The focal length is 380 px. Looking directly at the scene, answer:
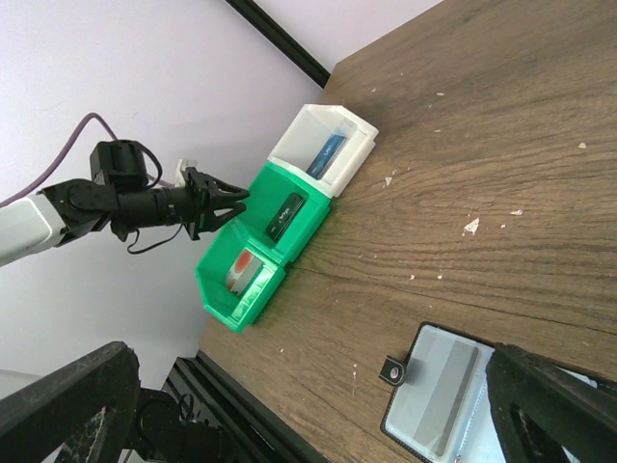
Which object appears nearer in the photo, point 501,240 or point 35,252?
point 501,240

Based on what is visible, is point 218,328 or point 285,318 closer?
point 285,318

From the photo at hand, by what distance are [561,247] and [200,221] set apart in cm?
45.3

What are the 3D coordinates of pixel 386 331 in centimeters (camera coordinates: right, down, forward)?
(8.1, 10.2, 38.3)

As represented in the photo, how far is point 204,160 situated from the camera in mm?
789

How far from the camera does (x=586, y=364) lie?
243 millimetres

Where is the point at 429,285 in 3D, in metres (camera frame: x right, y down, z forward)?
(0.121, 0.054, 0.370)

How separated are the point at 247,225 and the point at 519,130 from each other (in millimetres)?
422

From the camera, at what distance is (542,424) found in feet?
0.242

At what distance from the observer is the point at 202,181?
1.848 feet

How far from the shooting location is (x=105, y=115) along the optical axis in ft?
2.253

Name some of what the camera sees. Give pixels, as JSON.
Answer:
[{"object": "white bin", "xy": [347, 130]}, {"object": "green bin", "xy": [253, 253]}]

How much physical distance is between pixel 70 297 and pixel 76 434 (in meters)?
0.692

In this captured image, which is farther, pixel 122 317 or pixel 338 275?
pixel 122 317

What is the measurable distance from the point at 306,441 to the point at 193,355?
17.72 inches

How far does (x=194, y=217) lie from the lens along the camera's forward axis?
558 mm

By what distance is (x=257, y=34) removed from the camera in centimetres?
85.5

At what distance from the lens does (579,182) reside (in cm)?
30.4
